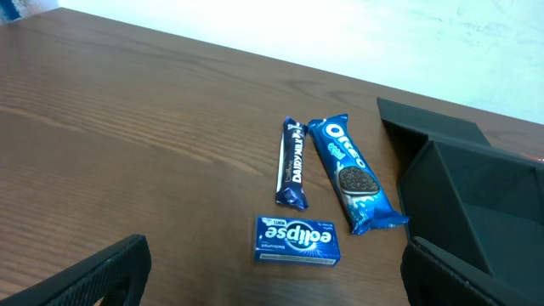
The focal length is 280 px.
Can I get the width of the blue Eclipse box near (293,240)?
1.5 inches
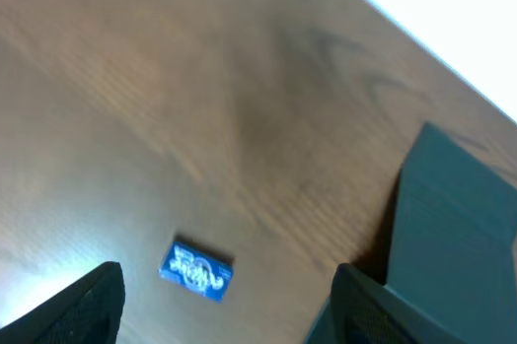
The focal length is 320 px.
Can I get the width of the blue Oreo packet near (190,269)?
1.6 inches
